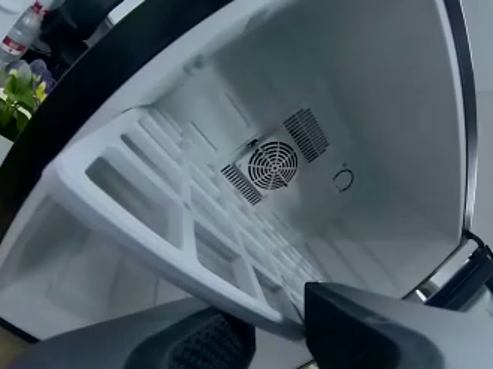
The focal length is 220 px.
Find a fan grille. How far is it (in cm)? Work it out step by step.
Pixel: (271, 168)
Edge pixels: (261, 188), (283, 143)
Apparent size = sqrt((283 - 261)^2 + (188 - 143)^2) = 50 px
True size: about 7.8 cm
Distance = focal length * true size / apparent size = 220 * 7.8 / 50 = 34.3 cm
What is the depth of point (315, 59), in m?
0.294
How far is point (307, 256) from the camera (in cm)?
40.8
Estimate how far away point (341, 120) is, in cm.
35.4
